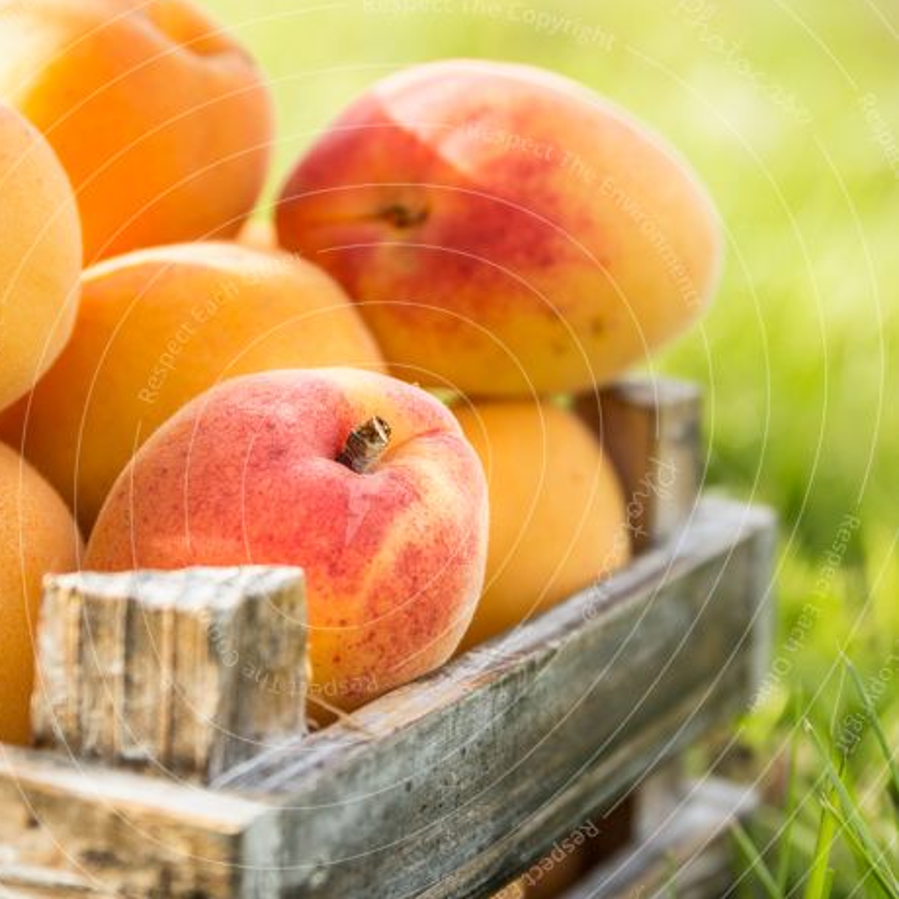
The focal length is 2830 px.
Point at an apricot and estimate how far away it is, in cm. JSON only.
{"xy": [505, 227], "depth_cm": 36.1}
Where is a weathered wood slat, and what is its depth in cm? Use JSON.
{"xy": [505, 751], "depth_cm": 33.4}
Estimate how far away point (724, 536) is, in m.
0.406
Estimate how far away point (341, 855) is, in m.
0.302
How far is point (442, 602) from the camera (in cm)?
31.4
